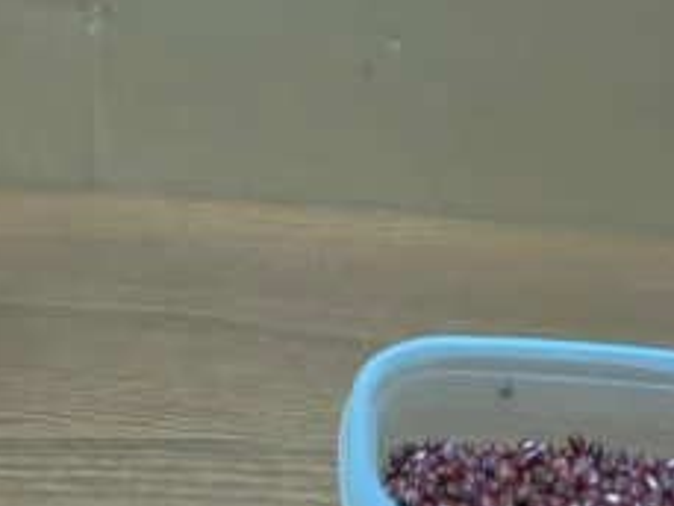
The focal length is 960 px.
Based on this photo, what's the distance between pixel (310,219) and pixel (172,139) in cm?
10.5 cm

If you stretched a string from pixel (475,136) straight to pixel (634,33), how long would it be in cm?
11.1 cm

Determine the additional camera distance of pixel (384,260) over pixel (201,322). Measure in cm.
7.8 cm

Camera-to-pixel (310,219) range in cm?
61.5 cm

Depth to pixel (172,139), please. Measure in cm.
62.1 cm

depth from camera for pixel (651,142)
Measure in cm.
61.3 cm

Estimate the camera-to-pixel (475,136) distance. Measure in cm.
61.5 cm

